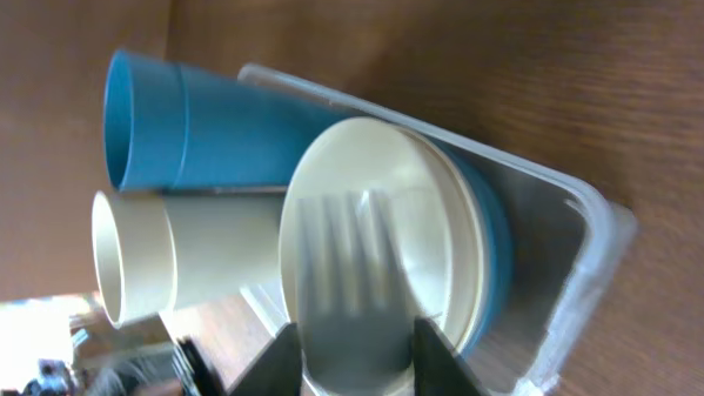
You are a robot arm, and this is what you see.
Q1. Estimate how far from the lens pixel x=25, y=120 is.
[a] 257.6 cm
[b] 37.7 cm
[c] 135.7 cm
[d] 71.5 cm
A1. d

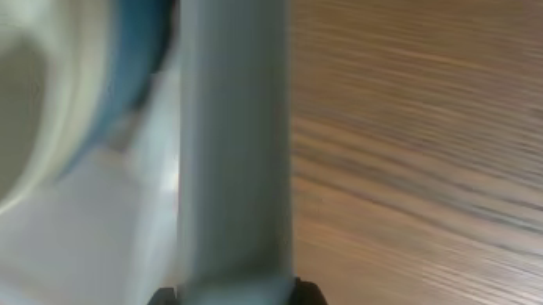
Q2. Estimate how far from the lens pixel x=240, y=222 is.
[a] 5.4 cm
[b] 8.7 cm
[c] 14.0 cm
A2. b

